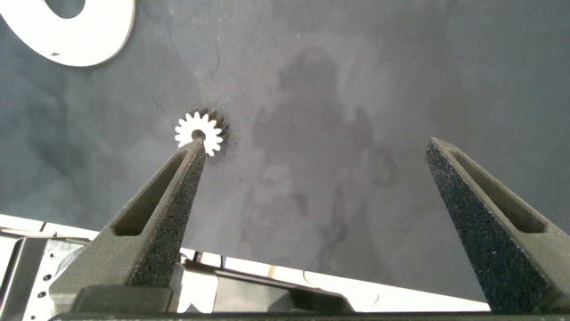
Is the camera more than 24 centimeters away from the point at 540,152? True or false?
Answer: true
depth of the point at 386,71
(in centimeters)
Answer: 30.2 centimeters
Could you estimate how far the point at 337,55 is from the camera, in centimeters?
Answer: 30.0 centimeters
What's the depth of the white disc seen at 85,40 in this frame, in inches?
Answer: 11.7 inches
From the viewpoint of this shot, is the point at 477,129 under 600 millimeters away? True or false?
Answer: true
